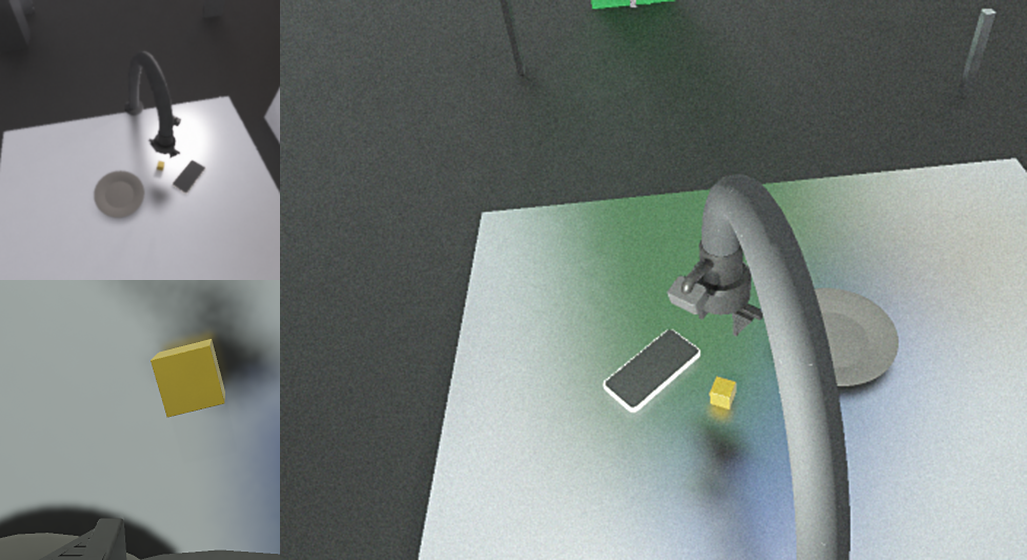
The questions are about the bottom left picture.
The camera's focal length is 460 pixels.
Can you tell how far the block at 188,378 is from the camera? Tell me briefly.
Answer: It's 22.2 cm away.
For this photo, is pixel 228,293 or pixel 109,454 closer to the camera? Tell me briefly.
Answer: That would be pixel 228,293.
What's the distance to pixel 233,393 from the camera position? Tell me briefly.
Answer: It's 25.0 cm away.
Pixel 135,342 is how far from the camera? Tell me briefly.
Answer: Roughly 25.3 cm.
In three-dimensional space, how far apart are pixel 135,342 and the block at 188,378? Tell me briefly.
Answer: Best guess: 4.6 cm.
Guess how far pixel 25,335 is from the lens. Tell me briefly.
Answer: About 26.3 cm from the camera.
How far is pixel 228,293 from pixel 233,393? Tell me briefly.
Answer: They're about 5.5 cm apart.
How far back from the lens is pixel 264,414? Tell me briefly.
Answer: 25.0 cm from the camera.
